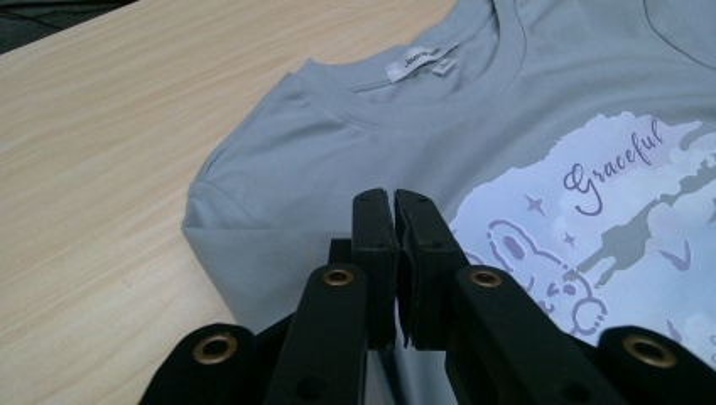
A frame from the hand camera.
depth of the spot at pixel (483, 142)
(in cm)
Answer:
22.3 centimeters.
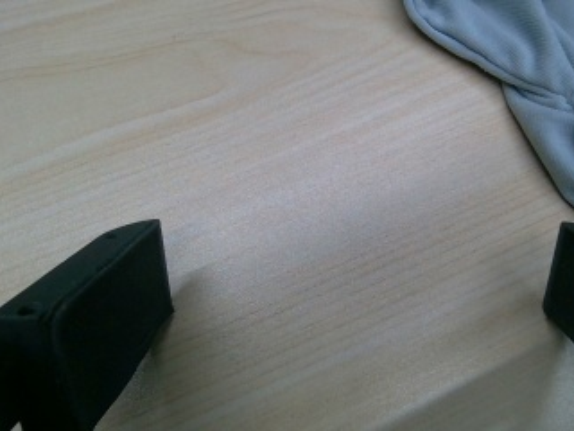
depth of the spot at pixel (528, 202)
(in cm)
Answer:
10.3 centimeters.
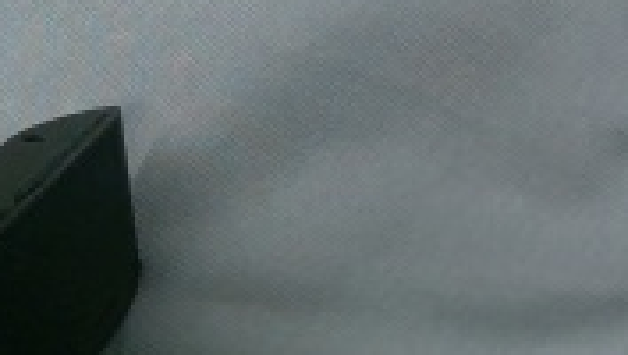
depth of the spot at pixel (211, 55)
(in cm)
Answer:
10.4 centimeters.
